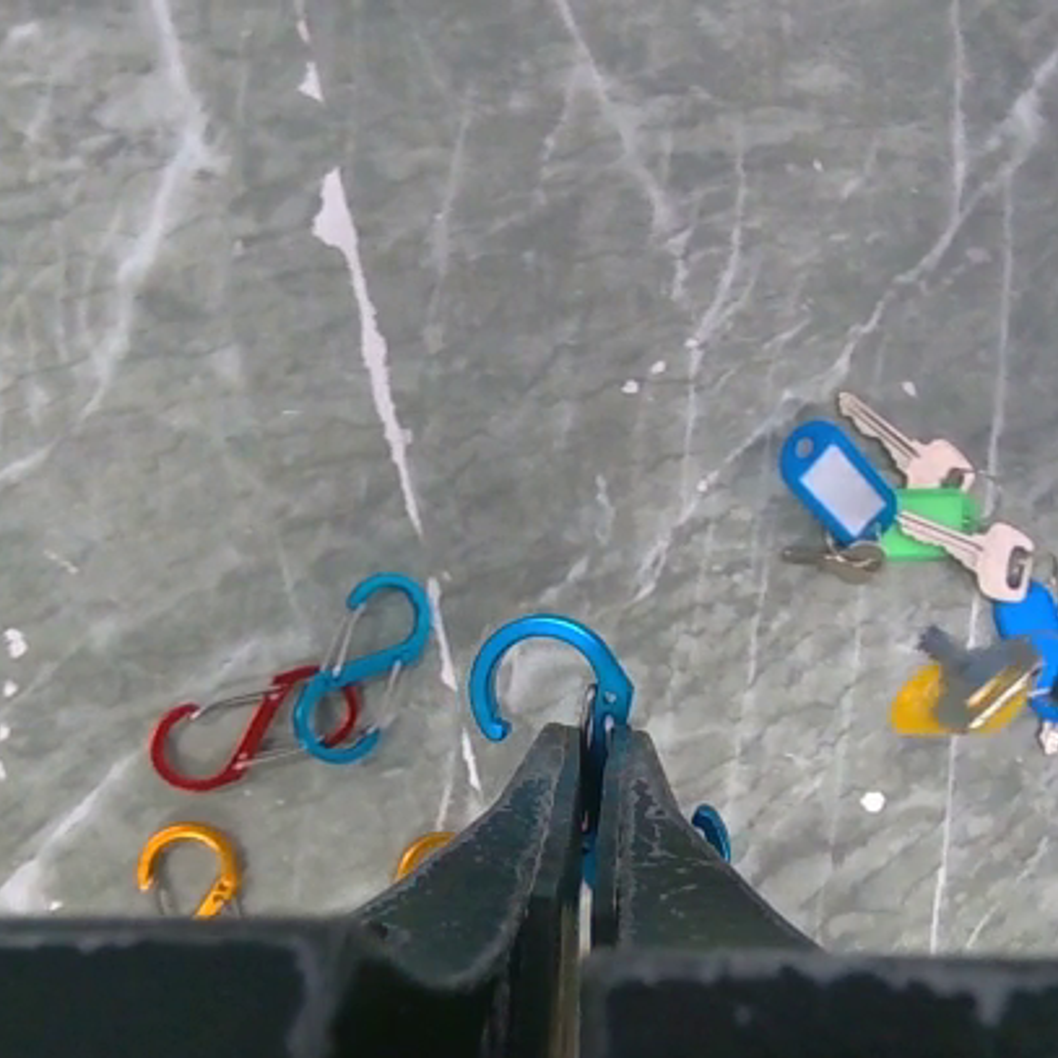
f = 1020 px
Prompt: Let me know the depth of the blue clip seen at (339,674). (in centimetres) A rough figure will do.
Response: 26

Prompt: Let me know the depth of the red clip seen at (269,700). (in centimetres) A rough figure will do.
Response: 26

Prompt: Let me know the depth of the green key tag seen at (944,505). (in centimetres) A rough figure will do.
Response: 32

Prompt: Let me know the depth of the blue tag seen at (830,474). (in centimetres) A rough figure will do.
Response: 30

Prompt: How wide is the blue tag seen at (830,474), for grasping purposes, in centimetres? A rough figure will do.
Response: 2

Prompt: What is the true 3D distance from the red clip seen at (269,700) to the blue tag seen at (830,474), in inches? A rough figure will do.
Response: 7

